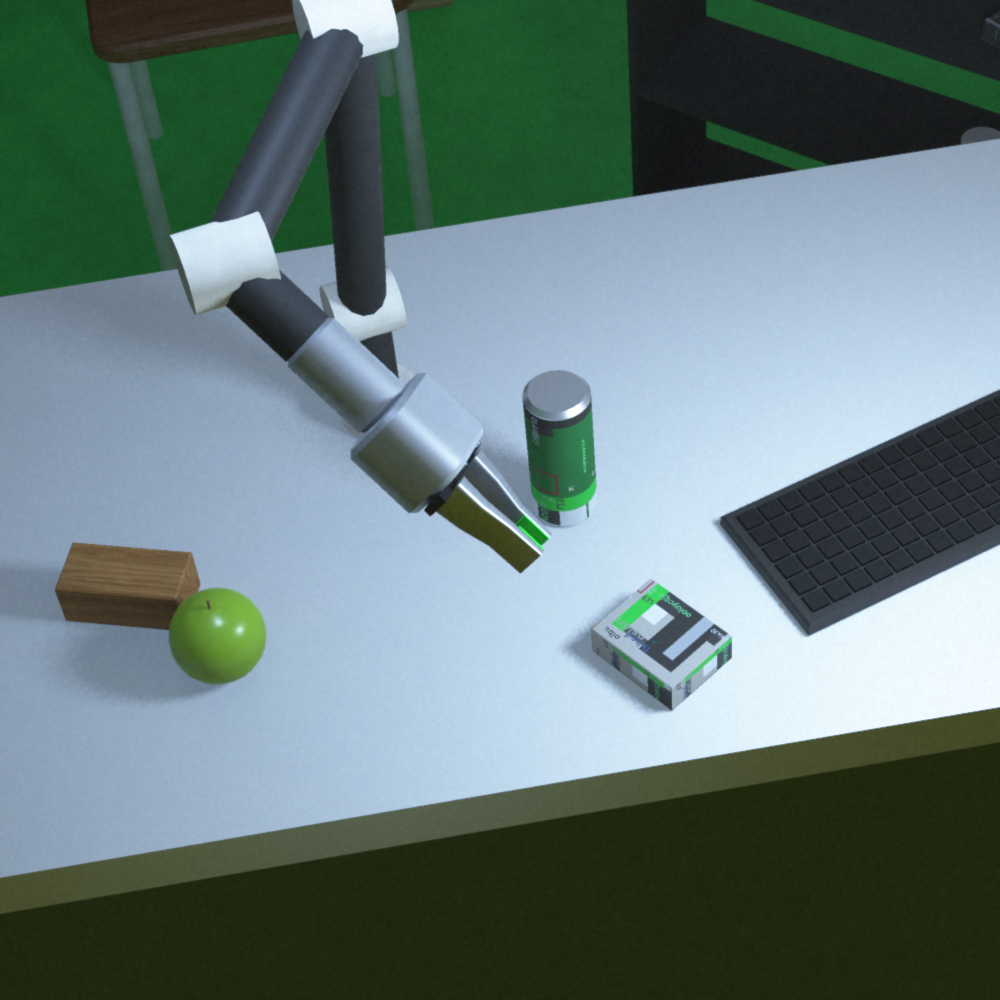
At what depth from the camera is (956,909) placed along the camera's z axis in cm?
115.8

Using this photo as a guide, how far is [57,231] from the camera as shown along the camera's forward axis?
3.321m

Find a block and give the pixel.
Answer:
(125, 585)

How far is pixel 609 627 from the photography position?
163.9 centimetres

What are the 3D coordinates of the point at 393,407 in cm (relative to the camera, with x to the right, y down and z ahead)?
(-6.6, -5.7, 134.0)

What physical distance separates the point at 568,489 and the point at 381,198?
0.913 ft

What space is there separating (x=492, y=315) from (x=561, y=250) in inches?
4.00

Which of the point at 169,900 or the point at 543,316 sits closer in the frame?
the point at 169,900

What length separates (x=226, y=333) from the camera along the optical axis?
6.307 feet

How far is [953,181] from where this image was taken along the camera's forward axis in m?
1.985

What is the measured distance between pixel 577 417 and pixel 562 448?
0.106ft

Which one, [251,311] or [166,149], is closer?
[251,311]

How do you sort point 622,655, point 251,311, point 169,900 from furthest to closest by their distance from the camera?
point 622,655 → point 251,311 → point 169,900

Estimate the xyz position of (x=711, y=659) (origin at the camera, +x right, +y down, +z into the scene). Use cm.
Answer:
(15.9, 12.0, 162.2)

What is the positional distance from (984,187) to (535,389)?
558 mm

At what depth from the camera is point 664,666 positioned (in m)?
1.612

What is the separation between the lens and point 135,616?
1.698 metres

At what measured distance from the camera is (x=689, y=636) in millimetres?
1628
